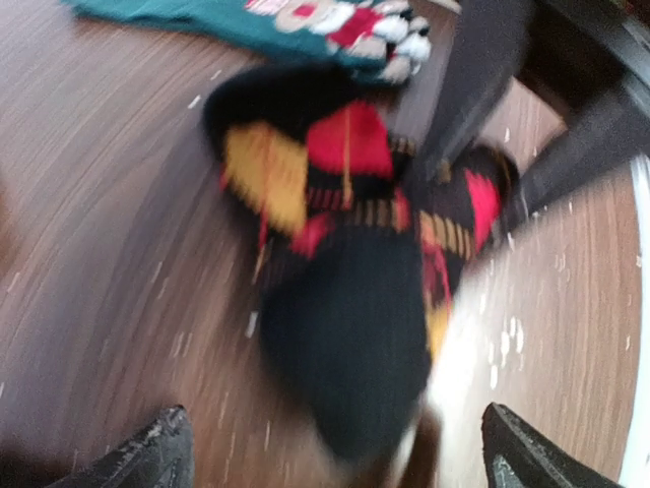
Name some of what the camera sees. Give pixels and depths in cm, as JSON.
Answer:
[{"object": "teal sock", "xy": [305, 20], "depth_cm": 16.4}]

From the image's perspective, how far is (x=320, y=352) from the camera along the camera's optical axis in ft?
0.227

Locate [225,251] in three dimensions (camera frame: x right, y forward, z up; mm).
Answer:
(-40, 122, 1)

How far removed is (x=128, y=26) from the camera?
0.536ft

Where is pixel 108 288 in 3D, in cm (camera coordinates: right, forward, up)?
(-8.6, 11.0, -1.3)

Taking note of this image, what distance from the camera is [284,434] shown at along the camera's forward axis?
0.103m

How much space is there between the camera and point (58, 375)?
0.311ft

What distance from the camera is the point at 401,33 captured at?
0.161 meters

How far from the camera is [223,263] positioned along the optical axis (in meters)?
0.121

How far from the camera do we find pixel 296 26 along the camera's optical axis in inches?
6.32

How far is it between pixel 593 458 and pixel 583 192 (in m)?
0.134

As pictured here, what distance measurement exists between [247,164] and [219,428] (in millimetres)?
90

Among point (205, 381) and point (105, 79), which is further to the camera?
point (105, 79)

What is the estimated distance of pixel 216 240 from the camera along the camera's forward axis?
123mm

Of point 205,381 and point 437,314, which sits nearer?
point 437,314

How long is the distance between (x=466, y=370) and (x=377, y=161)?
0.087 meters

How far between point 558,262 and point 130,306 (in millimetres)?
189

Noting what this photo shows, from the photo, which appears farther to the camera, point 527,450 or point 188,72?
point 188,72
